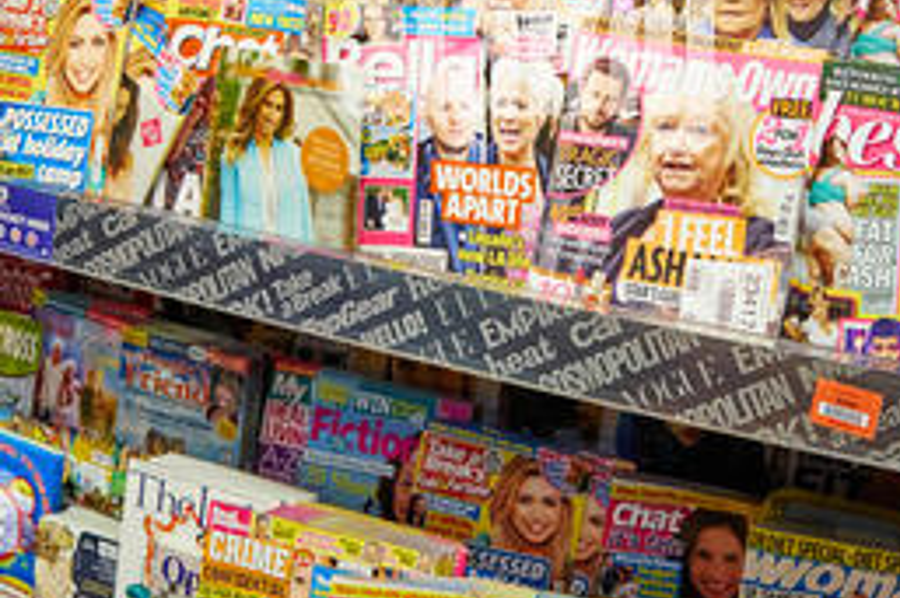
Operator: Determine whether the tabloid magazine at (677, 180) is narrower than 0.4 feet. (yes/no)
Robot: No.
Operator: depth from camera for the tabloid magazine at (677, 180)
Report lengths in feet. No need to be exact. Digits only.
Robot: 6
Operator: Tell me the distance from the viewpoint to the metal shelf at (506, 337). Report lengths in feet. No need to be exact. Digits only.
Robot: 6
